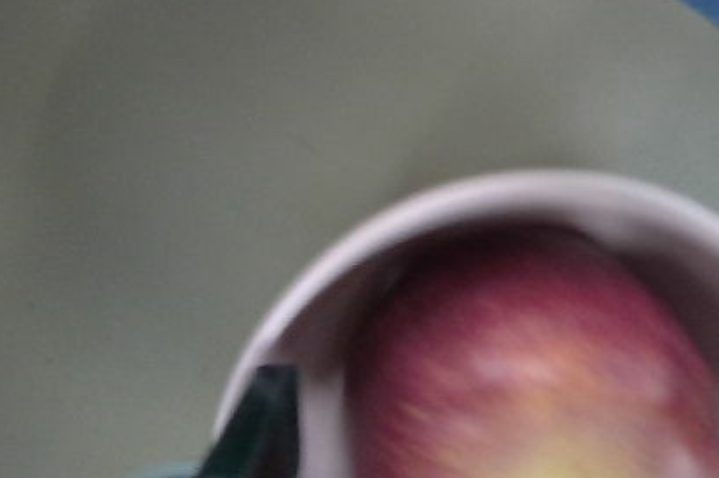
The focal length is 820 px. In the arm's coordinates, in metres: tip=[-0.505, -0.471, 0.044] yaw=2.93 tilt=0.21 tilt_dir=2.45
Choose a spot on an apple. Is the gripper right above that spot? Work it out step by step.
Apple: pixel (533, 400)
Where the gripper would land: (523, 395)
Gap right in the picture ~ -0.002 m
Gap up in the picture ~ 0.009 m
Picture right, in the arm's axes = (cos(yaw), sin(yaw)) = (cos(2.93), sin(2.93)) = (-0.978, 0.210)
Picture up, in the arm's axes = (-sin(yaw), cos(yaw)) = (-0.210, -0.978)
Move = gap right * picture right + gap up * picture up = -0.002 * (-0.978, 0.210) + 0.009 * (-0.210, -0.978) = (0.000, -0.009) m
New position = tip + move = (-0.505, -0.471) + (0.000, -0.009) = (-0.505, -0.480) m
Distance to move = sqrt(0.000**2 + (-0.009)**2) = 0.009 m
Lined up (within 0.02 m)? 0.009 < 0.02, so yes
